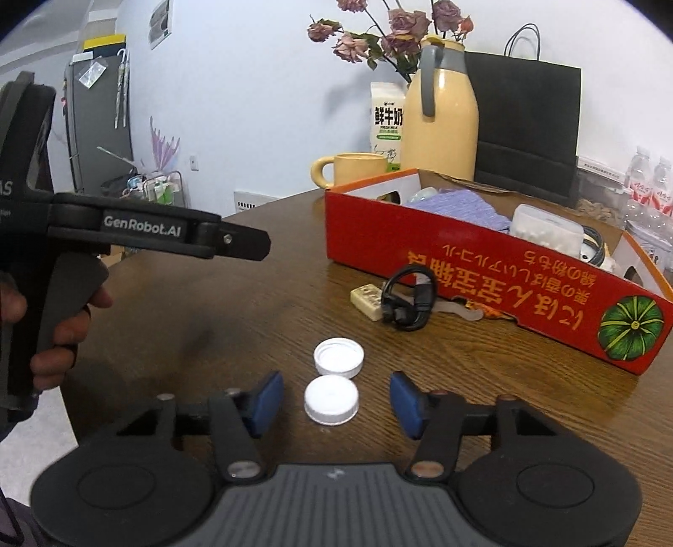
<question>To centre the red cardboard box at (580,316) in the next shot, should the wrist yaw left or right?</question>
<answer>right</answer>
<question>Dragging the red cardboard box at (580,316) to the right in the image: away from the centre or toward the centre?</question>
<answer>away from the centre</answer>
